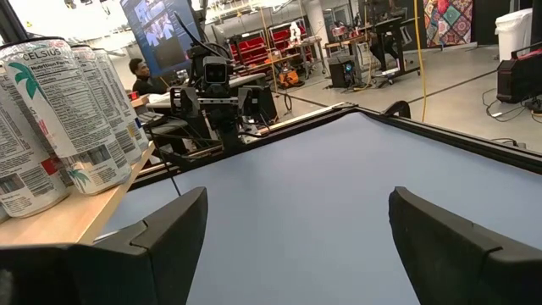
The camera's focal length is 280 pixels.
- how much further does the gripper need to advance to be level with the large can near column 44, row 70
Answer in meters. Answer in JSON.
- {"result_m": 0.161}
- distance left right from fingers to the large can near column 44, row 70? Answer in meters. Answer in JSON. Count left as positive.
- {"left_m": 0.219}
